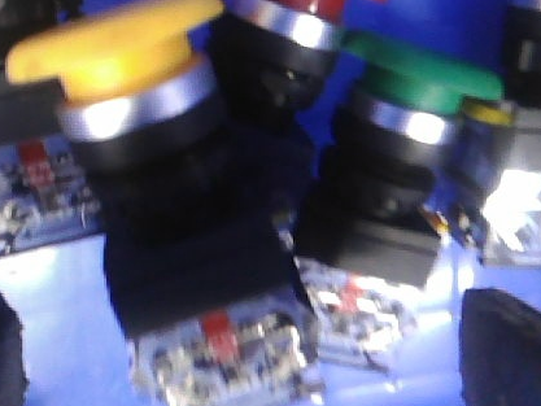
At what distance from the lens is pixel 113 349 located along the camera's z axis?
0.175m

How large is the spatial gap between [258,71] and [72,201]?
48 millimetres

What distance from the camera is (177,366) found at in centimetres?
11.9

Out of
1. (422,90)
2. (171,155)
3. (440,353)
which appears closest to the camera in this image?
(171,155)

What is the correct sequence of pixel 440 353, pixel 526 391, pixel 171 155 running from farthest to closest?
pixel 440 353
pixel 171 155
pixel 526 391

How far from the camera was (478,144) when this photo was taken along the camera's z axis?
15.3cm

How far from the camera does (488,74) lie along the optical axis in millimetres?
135

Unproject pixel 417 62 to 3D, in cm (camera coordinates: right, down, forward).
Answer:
(3.0, -2.9, 13.2)

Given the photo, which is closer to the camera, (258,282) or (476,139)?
(258,282)

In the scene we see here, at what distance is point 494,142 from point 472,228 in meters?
0.023

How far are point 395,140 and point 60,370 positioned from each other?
0.355ft

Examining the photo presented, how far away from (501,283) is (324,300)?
0.066m

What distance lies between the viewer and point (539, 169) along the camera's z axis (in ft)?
0.480

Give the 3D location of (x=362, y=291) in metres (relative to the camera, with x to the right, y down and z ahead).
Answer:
(0.022, 0.021, 0.152)

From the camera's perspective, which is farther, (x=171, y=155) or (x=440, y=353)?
(x=440, y=353)

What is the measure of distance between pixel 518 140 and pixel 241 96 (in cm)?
6.1

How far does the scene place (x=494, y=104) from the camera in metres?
0.146

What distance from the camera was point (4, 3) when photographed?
0.116 m

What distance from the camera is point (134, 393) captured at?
18.2cm

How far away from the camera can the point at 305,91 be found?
134mm

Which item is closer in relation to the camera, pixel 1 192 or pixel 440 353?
pixel 1 192

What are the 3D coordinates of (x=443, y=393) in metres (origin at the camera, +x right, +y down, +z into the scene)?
(0.054, 0.059, 0.205)

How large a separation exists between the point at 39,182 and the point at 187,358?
0.156 feet
